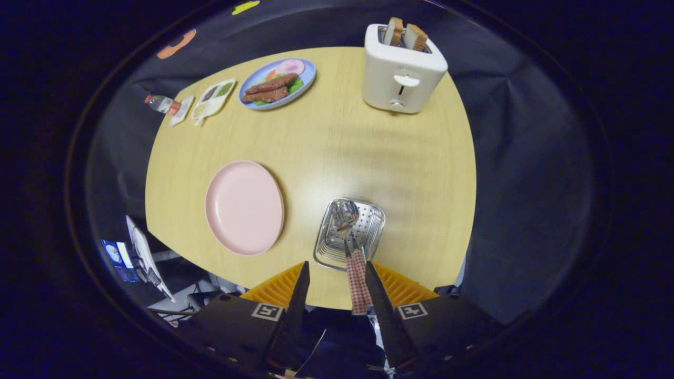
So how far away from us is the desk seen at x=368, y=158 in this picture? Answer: 30.4 cm.
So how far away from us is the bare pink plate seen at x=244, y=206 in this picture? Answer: 30.8 cm.
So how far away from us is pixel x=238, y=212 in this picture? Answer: 30.8 cm.
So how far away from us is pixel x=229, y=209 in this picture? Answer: 30.9 cm.
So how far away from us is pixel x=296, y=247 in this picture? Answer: 30.3 cm.
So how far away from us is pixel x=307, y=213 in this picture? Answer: 30.7 cm.
